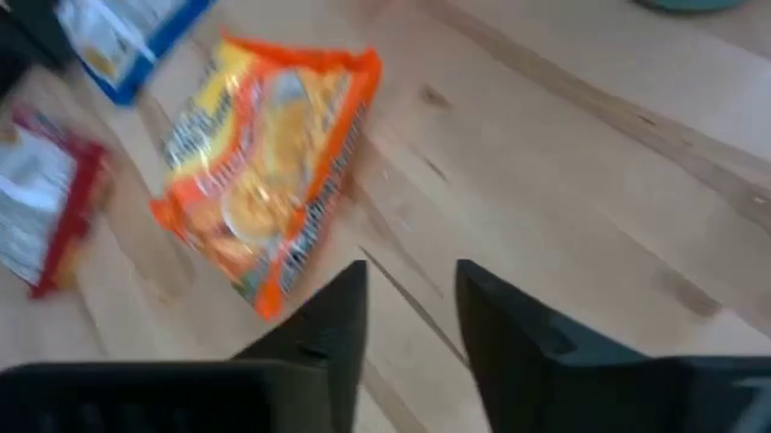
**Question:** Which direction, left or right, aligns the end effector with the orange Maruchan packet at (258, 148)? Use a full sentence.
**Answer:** The lateral correction needed for the orange Maruchan packet at (258, 148) is to the left.

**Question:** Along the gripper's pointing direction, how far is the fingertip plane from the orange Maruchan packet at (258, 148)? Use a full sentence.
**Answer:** The approach depth from the fingertips to the orange Maruchan packet at (258, 148) is about 4.2in.

